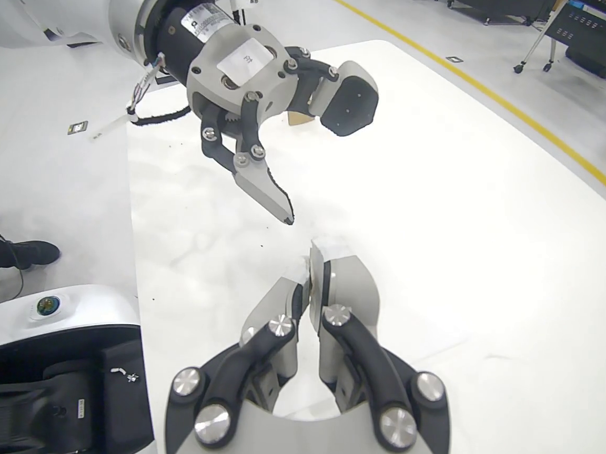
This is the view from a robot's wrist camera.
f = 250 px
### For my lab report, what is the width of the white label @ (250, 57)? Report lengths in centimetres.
2.1 centimetres.

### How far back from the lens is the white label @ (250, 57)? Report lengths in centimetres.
16.5 centimetres.

